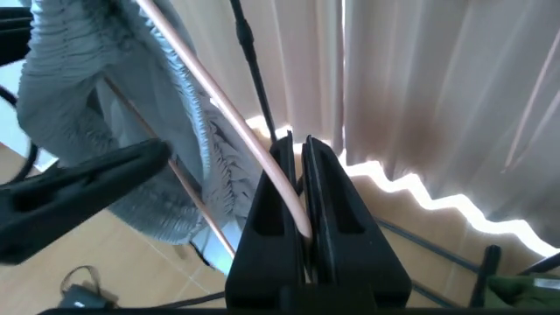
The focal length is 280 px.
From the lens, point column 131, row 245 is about 48.4 inches away.
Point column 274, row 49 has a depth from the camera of 35.5 inches.
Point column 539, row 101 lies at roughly 25.1 inches from the camera.
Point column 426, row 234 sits 39.6 inches from the camera.
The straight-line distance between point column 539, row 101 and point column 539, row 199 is 15.9 inches.
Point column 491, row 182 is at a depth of 35.7 inches.
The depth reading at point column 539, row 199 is 34.2 inches.
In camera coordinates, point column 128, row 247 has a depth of 48.4 inches.
